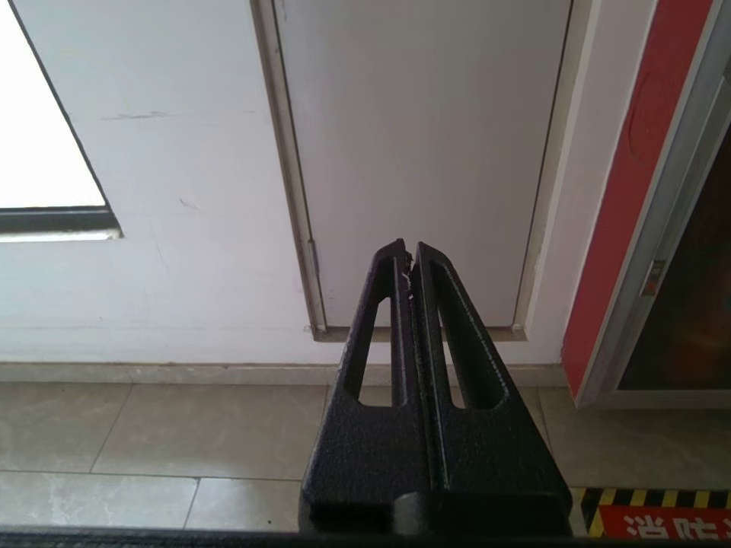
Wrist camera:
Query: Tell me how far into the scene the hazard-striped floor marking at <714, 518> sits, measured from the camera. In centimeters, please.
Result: I'd estimate 108.1 centimeters.
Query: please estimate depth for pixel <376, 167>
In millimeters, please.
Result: Its depth is about 1019 millimeters.
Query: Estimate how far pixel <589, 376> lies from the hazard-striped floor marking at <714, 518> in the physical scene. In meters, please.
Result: Around 0.429 meters, point to point.
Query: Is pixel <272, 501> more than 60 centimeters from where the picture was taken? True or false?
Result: true
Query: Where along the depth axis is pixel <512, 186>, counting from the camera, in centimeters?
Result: Somewhere near 102.9 centimeters.
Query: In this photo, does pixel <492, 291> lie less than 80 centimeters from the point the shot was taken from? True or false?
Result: false
